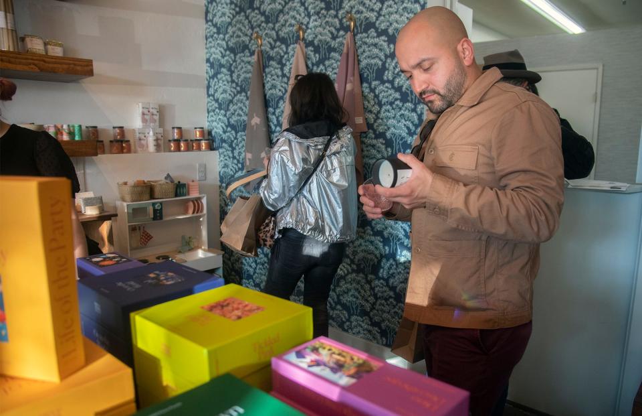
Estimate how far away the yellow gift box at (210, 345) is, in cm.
72.6
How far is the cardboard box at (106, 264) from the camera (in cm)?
119.4
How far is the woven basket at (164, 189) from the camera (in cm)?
317.6
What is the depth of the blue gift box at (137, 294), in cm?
90.3
